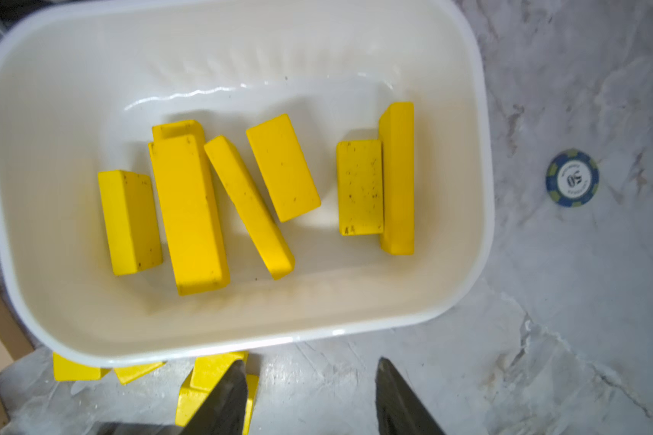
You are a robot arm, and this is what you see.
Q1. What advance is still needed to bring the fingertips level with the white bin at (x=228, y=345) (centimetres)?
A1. 3 centimetres

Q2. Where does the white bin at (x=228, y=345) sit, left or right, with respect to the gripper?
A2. Left

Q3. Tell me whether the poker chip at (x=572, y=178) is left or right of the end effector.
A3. Right

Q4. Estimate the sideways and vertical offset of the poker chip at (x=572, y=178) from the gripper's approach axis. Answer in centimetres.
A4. 20 centimetres right; 3 centimetres up

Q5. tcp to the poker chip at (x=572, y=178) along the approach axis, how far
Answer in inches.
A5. 5 inches

